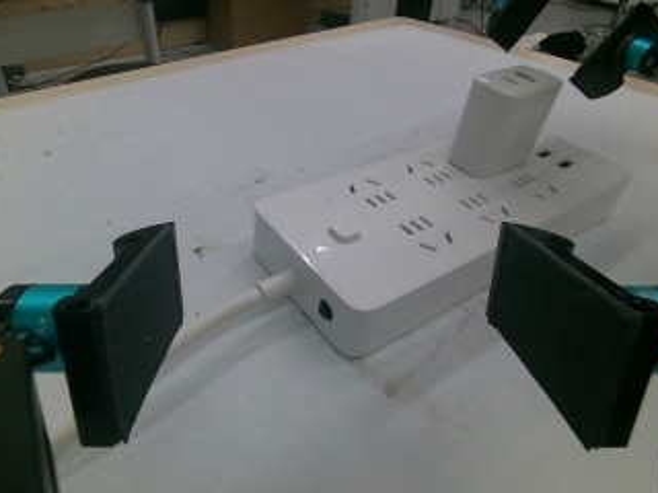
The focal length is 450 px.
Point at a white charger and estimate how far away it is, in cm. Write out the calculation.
Location: (513, 93)
Opposite edges: (475, 175), (525, 66)
Span in pixels = √((525 - 475)² + (175 - 66)²) = 120 px
Actual span ≈ 6.4 cm
Depth = focal length · actual span / span in pixels = 450 · 6.4 / 120 = 24.0 cm
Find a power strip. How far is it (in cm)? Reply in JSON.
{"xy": [381, 233], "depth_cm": 20.5}
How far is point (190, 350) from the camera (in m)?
0.19
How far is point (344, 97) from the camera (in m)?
0.41
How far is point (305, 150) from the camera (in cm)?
32.5
